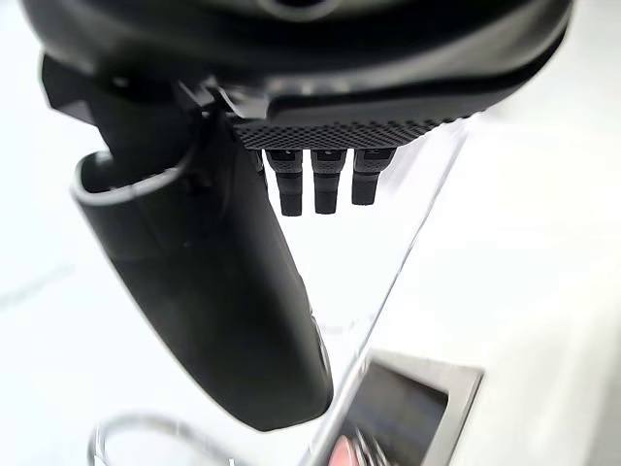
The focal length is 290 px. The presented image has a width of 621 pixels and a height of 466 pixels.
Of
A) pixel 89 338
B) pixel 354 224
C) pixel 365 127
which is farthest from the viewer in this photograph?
pixel 354 224

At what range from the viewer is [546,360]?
189mm

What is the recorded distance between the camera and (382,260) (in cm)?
67.0

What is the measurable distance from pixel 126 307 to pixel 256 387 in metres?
0.54

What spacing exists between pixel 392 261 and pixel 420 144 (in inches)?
13.56

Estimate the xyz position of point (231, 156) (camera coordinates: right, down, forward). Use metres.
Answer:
(-0.015, -0.014, 0.053)

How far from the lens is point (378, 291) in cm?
64.7

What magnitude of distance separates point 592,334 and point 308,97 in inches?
8.79

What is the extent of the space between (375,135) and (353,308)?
59.5 centimetres

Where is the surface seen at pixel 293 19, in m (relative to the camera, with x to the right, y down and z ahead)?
(-0.003, -0.031, 0.042)

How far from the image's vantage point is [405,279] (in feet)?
2.10

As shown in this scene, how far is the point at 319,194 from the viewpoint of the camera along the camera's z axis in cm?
16.2

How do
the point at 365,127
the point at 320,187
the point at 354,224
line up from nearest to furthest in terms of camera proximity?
the point at 365,127, the point at 320,187, the point at 354,224

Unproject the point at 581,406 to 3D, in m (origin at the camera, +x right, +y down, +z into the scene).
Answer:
(0.148, 0.094, 0.157)

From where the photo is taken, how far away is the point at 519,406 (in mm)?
191

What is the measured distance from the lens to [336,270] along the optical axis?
0.66 m

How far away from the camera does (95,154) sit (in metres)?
0.05

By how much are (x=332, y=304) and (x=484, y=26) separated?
62.4 cm

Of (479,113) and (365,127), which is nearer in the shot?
(365,127)

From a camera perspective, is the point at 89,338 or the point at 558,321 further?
the point at 89,338

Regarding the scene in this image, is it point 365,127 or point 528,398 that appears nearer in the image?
point 365,127

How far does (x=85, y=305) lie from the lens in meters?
0.48

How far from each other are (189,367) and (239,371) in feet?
0.04
